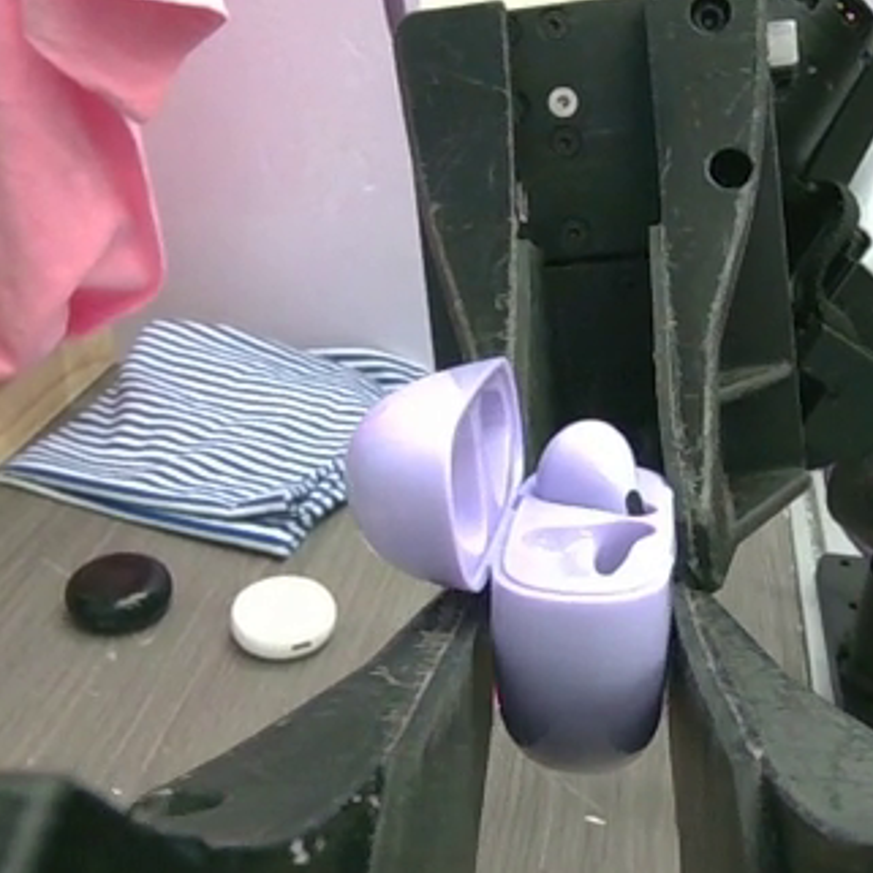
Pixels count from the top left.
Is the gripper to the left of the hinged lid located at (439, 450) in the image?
No
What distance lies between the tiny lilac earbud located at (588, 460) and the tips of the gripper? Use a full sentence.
Distance from the claw tips to the tiny lilac earbud located at (588, 460) is estimated at 0.024 m.
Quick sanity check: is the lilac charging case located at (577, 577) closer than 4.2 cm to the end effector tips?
Yes
